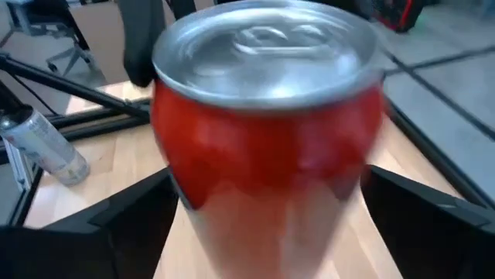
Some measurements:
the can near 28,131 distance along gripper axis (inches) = 10.0
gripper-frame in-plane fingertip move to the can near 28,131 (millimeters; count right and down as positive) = -338, 63
